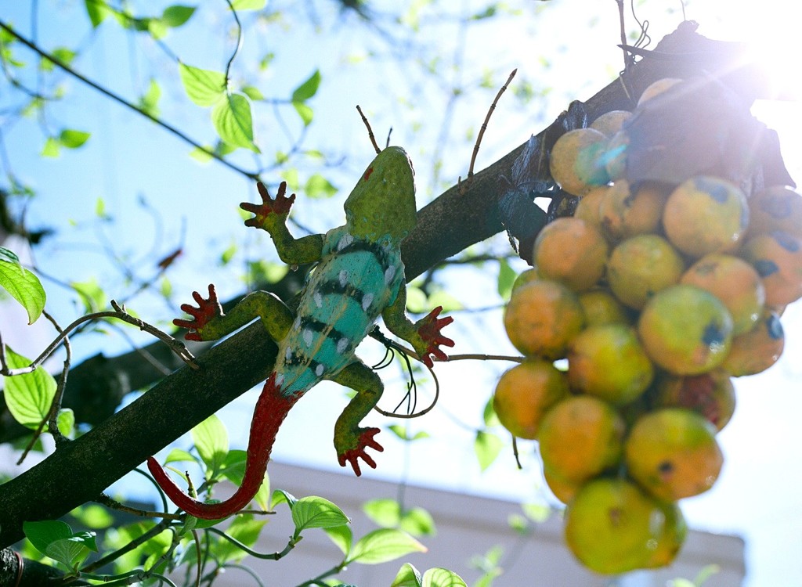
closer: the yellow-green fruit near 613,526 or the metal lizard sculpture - The yellow-green fruit.
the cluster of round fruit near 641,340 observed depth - 597 mm.
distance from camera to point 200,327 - 839 mm.
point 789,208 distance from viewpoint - 654 mm.
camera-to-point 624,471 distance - 575 mm.
